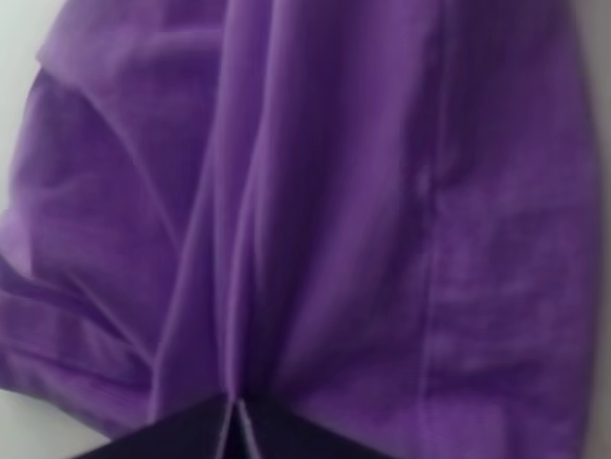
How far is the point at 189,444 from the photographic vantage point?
67 mm

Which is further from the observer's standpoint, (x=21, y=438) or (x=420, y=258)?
(x=21, y=438)

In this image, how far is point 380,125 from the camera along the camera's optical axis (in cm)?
11.5

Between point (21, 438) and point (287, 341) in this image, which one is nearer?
point (287, 341)

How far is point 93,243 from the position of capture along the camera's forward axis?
12.9cm

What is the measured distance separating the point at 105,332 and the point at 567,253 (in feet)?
0.43

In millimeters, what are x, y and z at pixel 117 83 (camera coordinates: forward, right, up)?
(132, -55, 45)

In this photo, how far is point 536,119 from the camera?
12.0 centimetres

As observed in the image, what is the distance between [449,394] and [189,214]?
0.08 meters

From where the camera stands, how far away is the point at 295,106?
0.373ft

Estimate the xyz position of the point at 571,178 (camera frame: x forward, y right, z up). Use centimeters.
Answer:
(11.7, 7.4, 1.6)

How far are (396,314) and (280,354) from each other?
3.0 centimetres

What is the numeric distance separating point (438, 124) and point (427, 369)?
61mm

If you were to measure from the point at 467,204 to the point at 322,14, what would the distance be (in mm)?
61

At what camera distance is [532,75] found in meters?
0.12

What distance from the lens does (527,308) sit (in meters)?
0.11

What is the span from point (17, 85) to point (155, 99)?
0.307 ft

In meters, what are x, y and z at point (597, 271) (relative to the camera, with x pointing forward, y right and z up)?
(0.114, 0.082, -0.009)

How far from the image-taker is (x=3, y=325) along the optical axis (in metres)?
0.13

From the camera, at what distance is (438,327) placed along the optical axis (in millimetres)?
113
